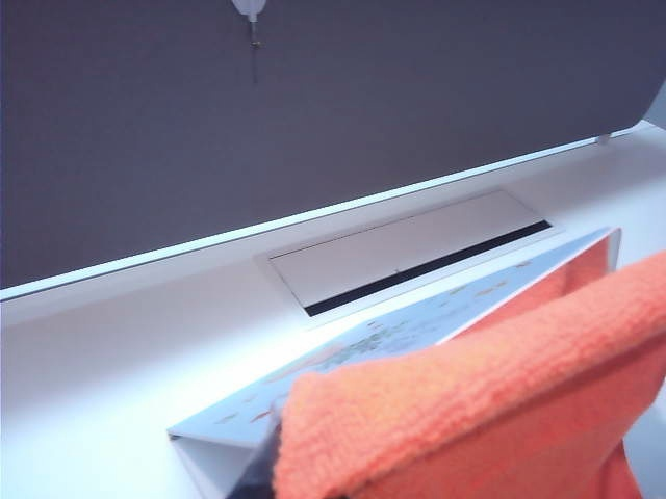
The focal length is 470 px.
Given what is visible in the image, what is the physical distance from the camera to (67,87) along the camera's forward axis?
34.2cm

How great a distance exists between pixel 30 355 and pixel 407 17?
456 mm

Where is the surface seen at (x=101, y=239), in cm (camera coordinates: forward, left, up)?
(43.5, 22.0, 1.0)

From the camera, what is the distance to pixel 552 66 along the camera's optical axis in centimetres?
63.9

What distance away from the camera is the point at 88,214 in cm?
41.3

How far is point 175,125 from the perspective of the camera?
405 millimetres

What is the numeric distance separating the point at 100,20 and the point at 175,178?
0.143m

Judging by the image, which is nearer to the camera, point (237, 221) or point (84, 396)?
point (84, 396)

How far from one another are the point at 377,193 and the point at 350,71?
19.6cm

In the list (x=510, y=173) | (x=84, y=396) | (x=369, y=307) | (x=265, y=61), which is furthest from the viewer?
(x=510, y=173)

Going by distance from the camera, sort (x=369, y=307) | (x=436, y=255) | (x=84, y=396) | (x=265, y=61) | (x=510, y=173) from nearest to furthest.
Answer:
(x=84, y=396) < (x=265, y=61) < (x=369, y=307) < (x=436, y=255) < (x=510, y=173)

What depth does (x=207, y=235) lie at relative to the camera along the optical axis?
0.497 m

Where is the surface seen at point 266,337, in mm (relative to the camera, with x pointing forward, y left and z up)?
(437, 69, -80)

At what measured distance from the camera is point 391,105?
0.525 metres

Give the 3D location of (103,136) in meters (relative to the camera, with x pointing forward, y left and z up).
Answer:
(0.378, 0.189, 0.091)

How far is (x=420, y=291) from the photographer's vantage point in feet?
1.676

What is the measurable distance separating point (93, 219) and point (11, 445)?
186 millimetres

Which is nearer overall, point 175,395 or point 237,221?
point 175,395

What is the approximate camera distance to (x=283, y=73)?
43.0cm

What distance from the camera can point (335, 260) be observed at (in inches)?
20.90

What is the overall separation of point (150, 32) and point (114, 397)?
0.918 ft

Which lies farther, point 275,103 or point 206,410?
point 275,103

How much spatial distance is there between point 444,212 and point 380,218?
0.094 metres
